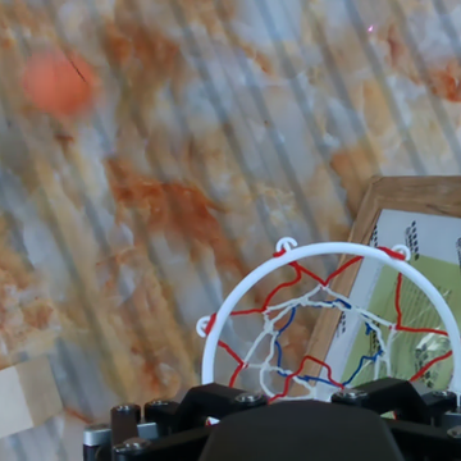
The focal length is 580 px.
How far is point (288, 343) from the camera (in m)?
0.578
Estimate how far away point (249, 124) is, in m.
0.582
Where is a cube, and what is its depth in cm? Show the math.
Position in the image: (9, 401)
Edges: (0, 370), (21, 431)
Span in pixels = √((21 - 0)² + (431 - 370)²) = 65 px
True span ≈ 5.8 cm
Distance from the camera = focal length × true span / span in pixels = 580 × 5.8 / 65 = 51.8 cm
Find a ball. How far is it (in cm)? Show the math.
Position in the image: (60, 81)
Edges: (22, 83), (96, 83)
Span in pixels = 96 - 22 = 74 px
True span ≈ 7.7 cm
Distance from the camera = focal length × true span / span in pixels = 580 × 7.7 / 74 = 60.4 cm
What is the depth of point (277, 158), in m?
0.581
